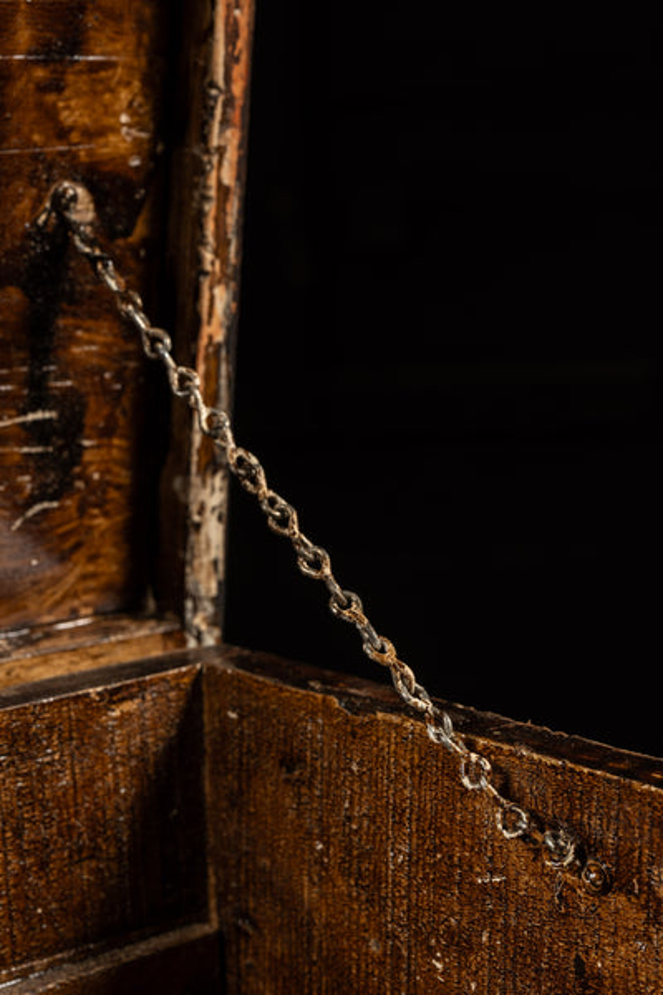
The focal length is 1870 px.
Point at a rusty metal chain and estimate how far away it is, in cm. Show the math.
Pixel: (309, 551)
Edge pixels: (50, 198), (587, 889)
Size in pixels = sqrt((587 - 50)^2 + (889 - 198)^2) = 875 px
Real size: about 26.0 cm
Distance = focal length * real size / size in pixels = 1870 * 26.0 / 875 = 55.6 cm
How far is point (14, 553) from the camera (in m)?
0.654
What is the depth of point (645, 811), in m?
0.520
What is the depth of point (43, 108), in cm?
60.9
